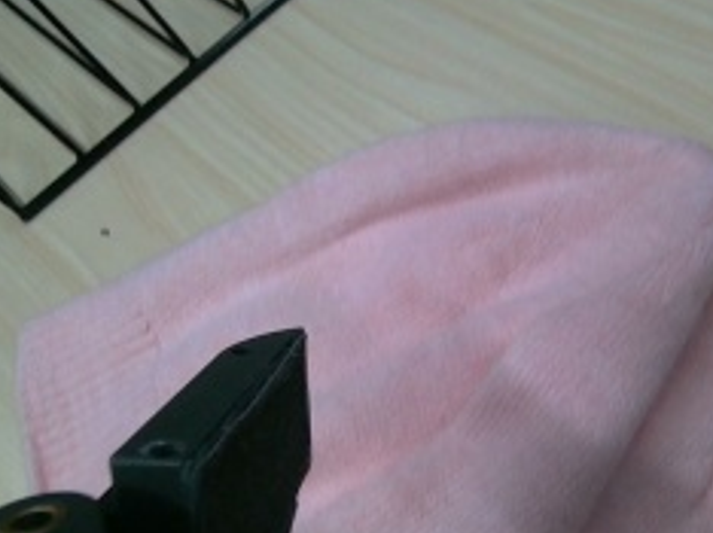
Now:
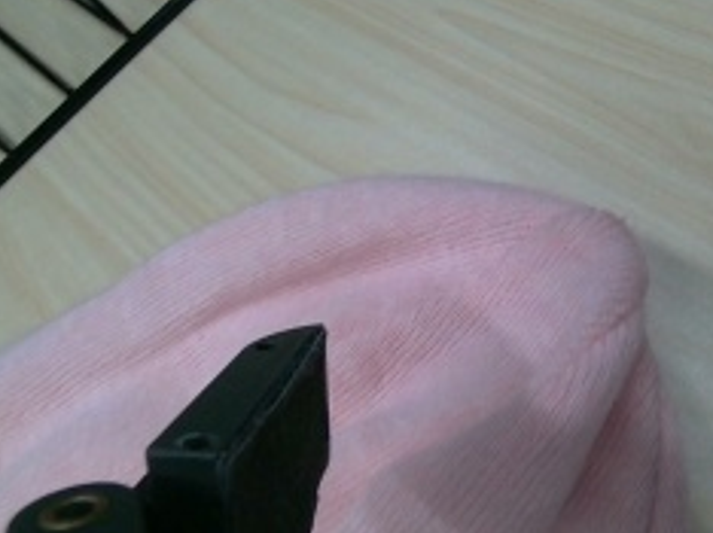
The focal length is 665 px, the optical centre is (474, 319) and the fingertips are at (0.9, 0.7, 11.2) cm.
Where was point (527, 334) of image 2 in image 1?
[637, 236]
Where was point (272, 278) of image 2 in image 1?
[411, 195]
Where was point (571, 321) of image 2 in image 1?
[676, 224]
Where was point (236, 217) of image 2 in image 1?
[379, 146]
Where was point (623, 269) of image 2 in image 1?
out of view
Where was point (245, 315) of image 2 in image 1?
[381, 228]
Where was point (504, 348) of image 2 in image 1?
[617, 247]
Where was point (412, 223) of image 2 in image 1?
[537, 151]
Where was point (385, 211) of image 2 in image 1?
[513, 141]
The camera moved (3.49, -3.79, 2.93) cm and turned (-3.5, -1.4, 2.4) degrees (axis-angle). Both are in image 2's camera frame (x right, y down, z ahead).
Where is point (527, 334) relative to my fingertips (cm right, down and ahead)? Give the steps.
Match in image 1: (637, 236)
Lens distortion: small
Without the rotation = (637, 236) rotated by (3.5, 1.4, -2.4) degrees = (651, 186)
Parallax in y = 186 − 334 = -148 px
Pixels from centre = 186 − 319 = -133 px
Depth = (focal length × move down − pixels from centre × move ahead) ÷ parallax = (665 × (-3.79) − (-133) × 2.93) ÷ (-148) = (-2520.35 − (-389.69)) ÷ (-148) = -2130.66 ÷ (-148) = 14.4 cm
Right of the camera = (x − centre x) × depth ÷ focal length = (527 − 474) × 14.4 ÷ 665 = 1.1 cm
Down from the camera = (y − centre y) × depth ÷ focal length = (334 − 319) × 14.4 ÷ 665 = 0.3 cm
From the fingertips = (right, down, depth) − fingertips = (1.1, 0.3, 14.4) − (0.9, 0.7, 11.2) = (0.2, -0.4, 3.2) cm
Between the fingers? no
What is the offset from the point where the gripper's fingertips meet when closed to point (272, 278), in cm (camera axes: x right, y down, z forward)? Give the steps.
Match in image 1: (411, 195)
Lens distortion: small
Without the rotation = (411, 195) rotated by (3.5, 1.4, -2.4) degrees = (421, 155)
Parallax in x = 421 − 272 = 149 px
Pixels from centre = 421 − 474 = -53 px
Depth = (focal length × move right − pixels from centre × move ahead) ÷ parallax = (665 × 3.49 − (-53) × 2.93) ÷ 149 = (2320.85 − (-155.29)) ÷ 149 = 2476.14 ÷ 149 = 16.6 cm
Right of the camera = (x − centre x) × depth ÷ focal length = (272 − 474) × 16.6 ÷ 665 = -5.0 cm
Down from the camera = (y − centre y) × depth ÷ focal length = (278 − 319) × 16.6 ÷ 665 = -1.0 cm
From the fingertips = (right, down, depth) − fingertips = (-5.0, -1.0, 16.6) − (0.9, 0.7, 11.2) = (-5.9, -1.7, 5.4) cm
Between the fingers? no
